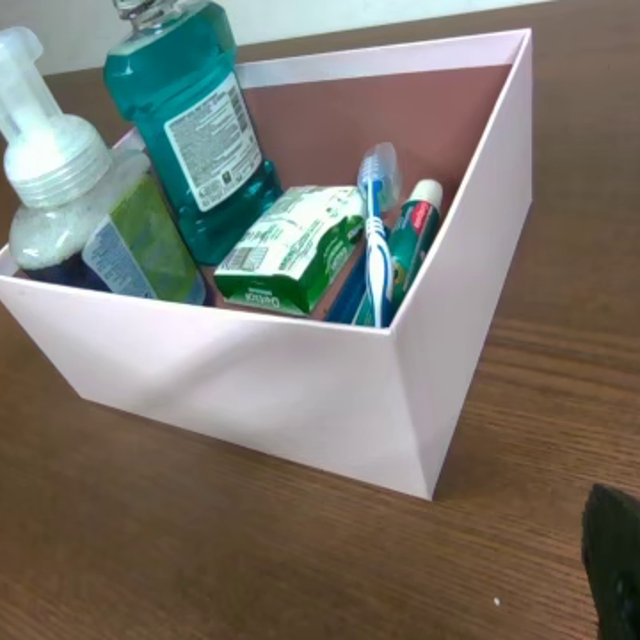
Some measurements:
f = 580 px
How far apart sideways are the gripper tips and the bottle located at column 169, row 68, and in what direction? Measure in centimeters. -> left 4.8 cm
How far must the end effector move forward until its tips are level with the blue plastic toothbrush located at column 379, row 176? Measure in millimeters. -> 239 mm
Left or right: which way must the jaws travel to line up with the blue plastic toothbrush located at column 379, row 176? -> right
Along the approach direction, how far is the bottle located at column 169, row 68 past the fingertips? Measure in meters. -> 0.241 m
